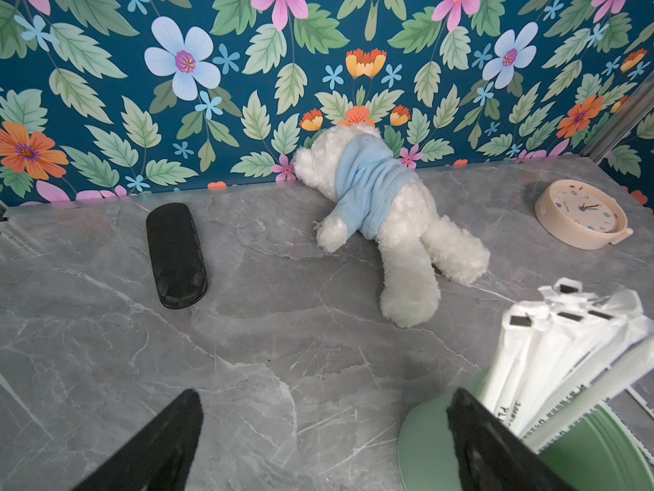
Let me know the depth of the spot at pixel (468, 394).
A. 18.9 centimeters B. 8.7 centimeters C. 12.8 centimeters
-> B
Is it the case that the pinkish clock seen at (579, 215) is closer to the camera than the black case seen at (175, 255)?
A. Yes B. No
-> B
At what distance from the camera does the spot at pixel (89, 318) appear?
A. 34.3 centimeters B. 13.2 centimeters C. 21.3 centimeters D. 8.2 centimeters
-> A
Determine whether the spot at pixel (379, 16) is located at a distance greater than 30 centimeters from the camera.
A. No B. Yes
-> B
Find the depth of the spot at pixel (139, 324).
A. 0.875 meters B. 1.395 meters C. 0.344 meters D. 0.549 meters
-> C
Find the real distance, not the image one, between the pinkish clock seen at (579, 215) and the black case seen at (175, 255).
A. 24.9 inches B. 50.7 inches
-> A
